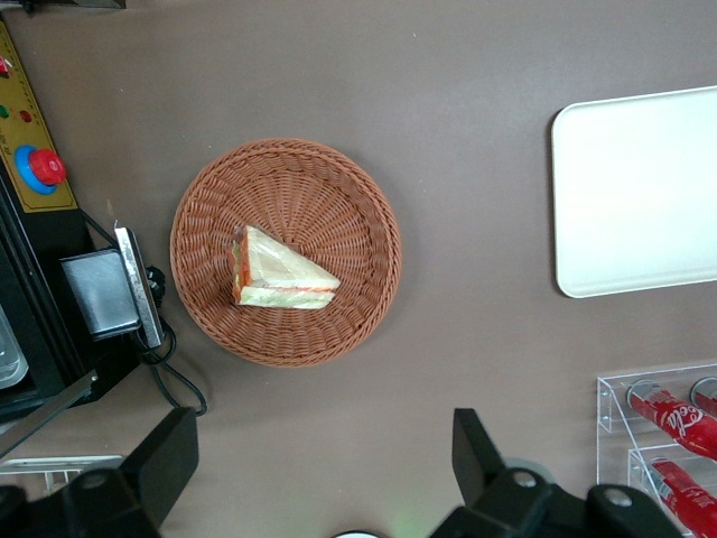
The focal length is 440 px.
**Question:** Depth reading at the cream tray @ (639,189)?
1) 101.7cm
2) 59.3cm
**Answer:** 2

**Question:** quick q: the point at (158,165) under 40cm from the cam?
1) No
2) Yes
**Answer:** 1

**Question:** Work out how far the point at (193,192) is from the camera's viewpoint.
1) 99.5cm
2) 52.8cm
3) 354.3cm
4) 187.8cm
**Answer:** 2

**Question:** Checking: how far is the point at (613,416) from my camera right now?
1) 31.5cm
2) 21.6cm
3) 45.9cm
4) 66.8cm
**Answer:** 4

**Question:** Tell me the distance from the viewpoint to the point at (452,186).
1) 59.0cm
2) 35.6cm
**Answer:** 1

**Question:** What's the depth to the point at (388,164)?
1) 112.6cm
2) 58.1cm
**Answer:** 2

**Question:** How far into the scene is the point at (681,76), counting from the camera?
1) 56.7cm
2) 96.7cm
3) 33.2cm
**Answer:** 1

**Question:** Judging from the image, how far is the point at (613,416) from the point at (452,186)?
1) 66.1cm
2) 43.8cm
**Answer:** 2

